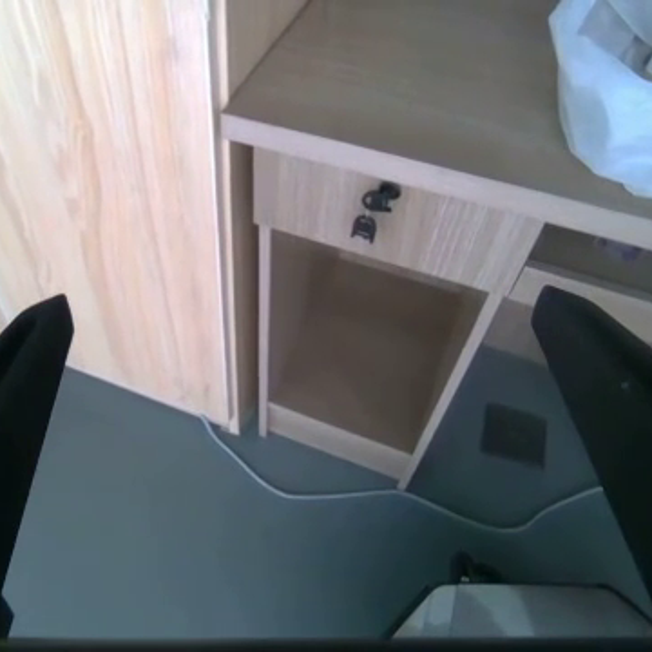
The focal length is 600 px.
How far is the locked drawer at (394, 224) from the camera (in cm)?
61.9
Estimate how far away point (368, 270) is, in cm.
121.0
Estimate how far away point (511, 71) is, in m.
0.642
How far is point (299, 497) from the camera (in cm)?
106.6
